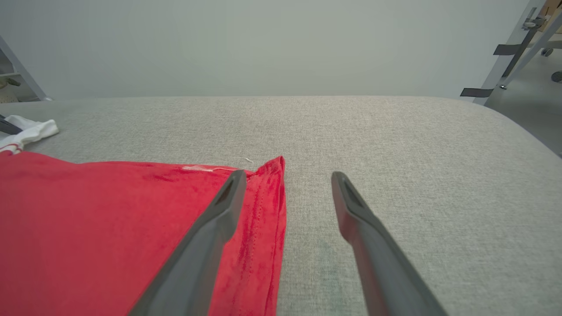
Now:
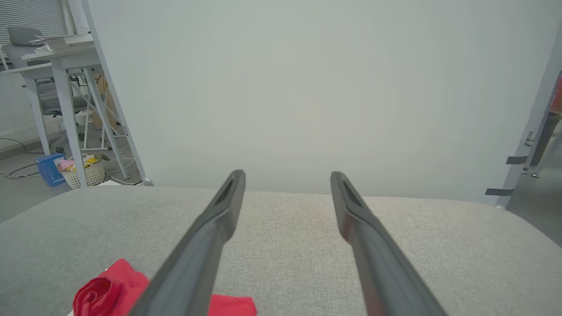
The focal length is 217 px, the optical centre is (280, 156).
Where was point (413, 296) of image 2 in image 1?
on the gripper
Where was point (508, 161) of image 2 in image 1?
[496, 51]
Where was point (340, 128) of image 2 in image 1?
[287, 0]
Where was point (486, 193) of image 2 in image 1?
[462, 93]
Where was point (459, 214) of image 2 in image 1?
[434, 110]
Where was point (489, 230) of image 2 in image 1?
[471, 128]
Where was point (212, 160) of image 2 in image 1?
[120, 63]
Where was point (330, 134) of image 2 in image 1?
[274, 12]
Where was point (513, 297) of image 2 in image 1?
[507, 219]
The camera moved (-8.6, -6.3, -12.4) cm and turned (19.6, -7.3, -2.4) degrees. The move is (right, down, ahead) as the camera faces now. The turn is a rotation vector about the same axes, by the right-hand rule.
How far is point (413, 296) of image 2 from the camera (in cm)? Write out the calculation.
Match in image 1: it moves with the camera, so can't triangulate
Depth by eye ~ 5.4 cm
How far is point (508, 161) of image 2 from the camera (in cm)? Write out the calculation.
Match in image 1: (496, 51)
Lens distortion: too large to triangulate
Depth by eye ~ 51.5 cm
